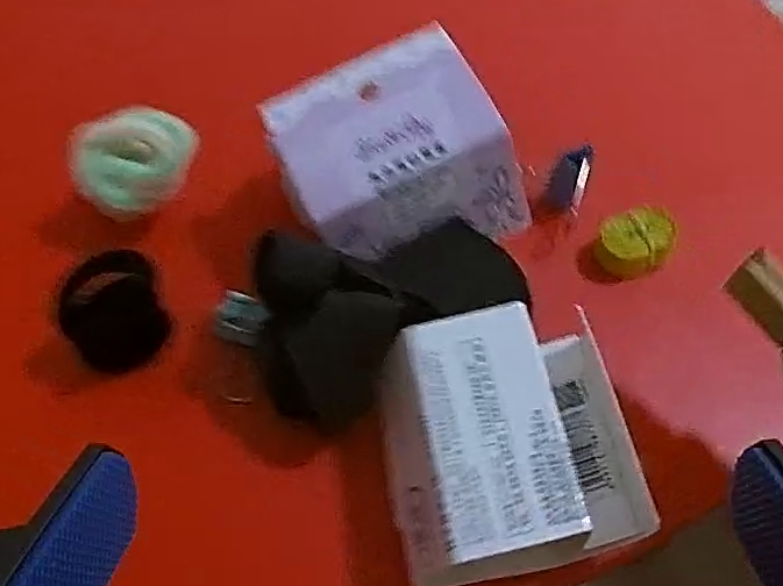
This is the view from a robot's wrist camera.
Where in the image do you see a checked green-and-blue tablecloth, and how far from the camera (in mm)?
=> checked green-and-blue tablecloth not visible
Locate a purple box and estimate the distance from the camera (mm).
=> 394,156, 209 millimetres
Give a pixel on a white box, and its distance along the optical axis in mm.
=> 499,447, 171 millimetres
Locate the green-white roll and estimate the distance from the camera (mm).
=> 133,162, 220 millimetres
